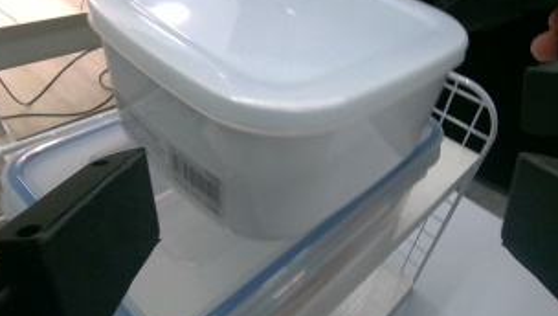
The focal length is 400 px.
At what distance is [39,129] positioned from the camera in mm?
1626

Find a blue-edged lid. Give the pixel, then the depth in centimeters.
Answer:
[217, 280], 13.7 centimeters

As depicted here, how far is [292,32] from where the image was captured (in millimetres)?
158

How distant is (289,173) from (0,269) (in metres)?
0.09

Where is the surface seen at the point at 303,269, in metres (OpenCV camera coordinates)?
(0.010, 0.044, 0.155)

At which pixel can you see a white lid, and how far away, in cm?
(281, 41), 15.2 cm

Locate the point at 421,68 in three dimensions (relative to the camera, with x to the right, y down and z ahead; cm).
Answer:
(5.3, -3.3, 14.6)

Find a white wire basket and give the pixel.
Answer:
(465,114)

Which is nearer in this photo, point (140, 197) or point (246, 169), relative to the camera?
point (140, 197)

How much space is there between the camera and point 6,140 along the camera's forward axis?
1519 mm

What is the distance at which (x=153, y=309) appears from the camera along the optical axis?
4.97 inches

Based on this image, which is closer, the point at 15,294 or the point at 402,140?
the point at 15,294

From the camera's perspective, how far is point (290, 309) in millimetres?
183

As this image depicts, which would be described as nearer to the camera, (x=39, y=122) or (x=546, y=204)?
(x=546, y=204)

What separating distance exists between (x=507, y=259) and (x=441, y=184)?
0.29 metres

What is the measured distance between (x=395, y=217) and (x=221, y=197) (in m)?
0.14

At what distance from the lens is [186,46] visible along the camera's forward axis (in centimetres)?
13.8

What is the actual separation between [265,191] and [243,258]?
2.7cm

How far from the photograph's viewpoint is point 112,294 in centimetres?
7.8

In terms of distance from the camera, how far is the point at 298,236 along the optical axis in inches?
6.10
